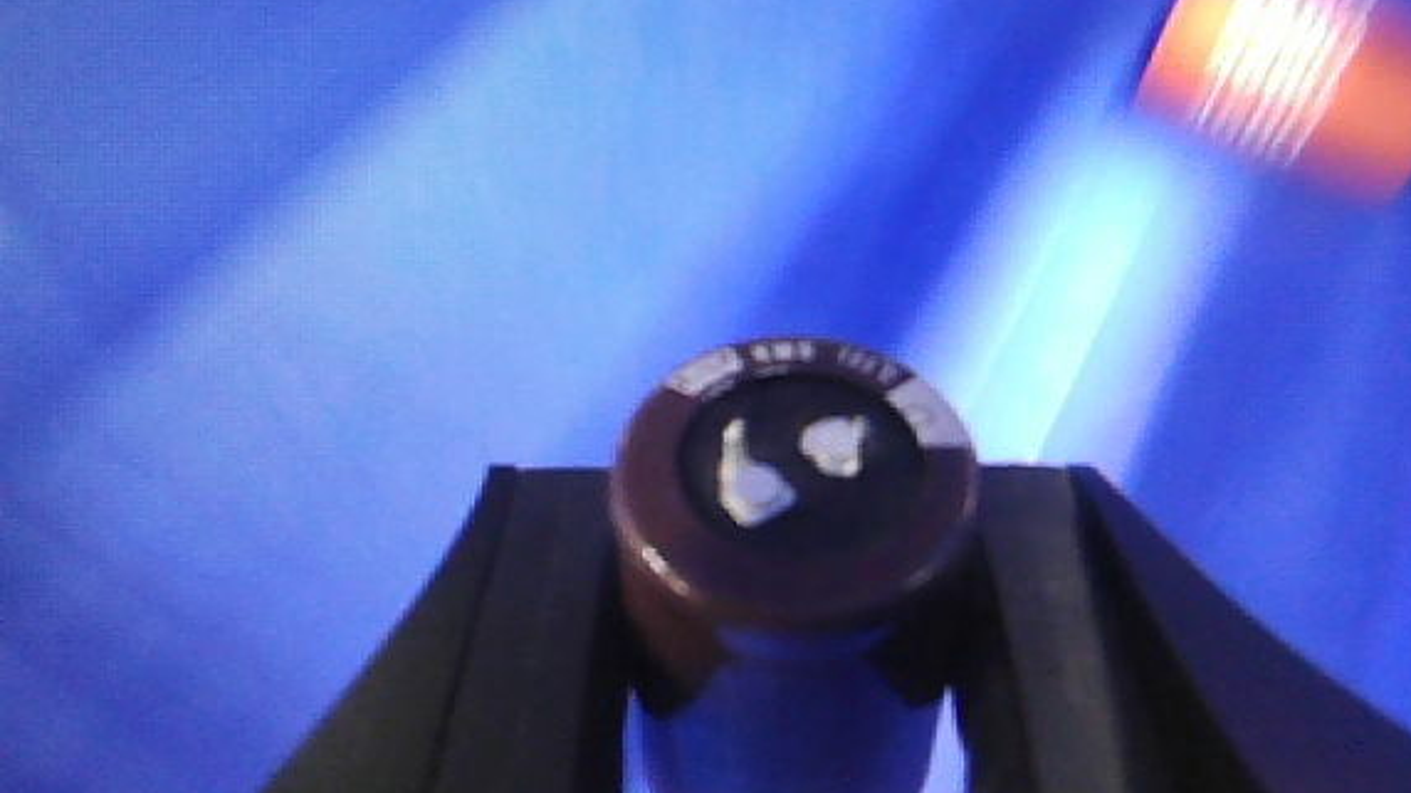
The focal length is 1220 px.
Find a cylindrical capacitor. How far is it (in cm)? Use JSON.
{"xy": [794, 492], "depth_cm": 9.4}
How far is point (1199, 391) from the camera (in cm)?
32.7
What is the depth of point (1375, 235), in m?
0.361
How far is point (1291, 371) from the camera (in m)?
0.333
